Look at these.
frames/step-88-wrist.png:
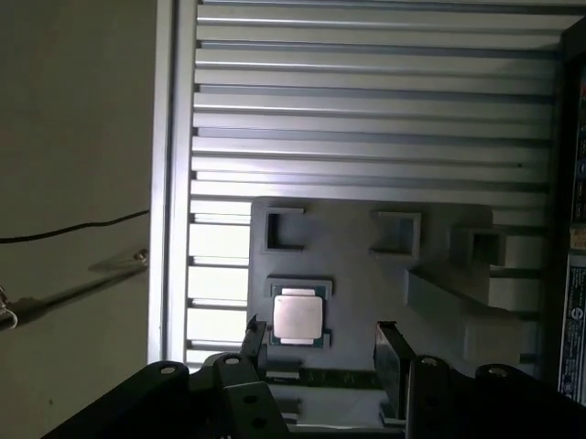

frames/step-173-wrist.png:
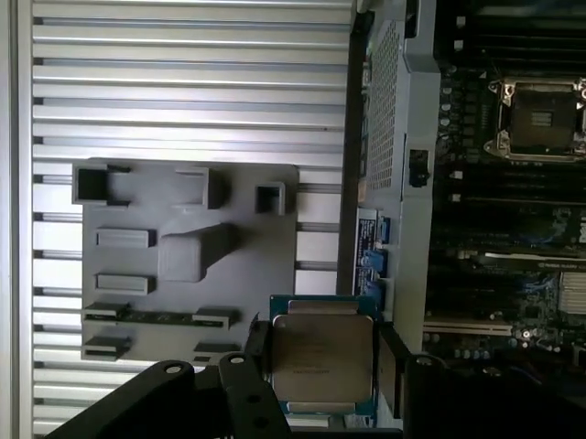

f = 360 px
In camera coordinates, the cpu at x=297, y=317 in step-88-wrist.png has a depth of 31.3 cm.
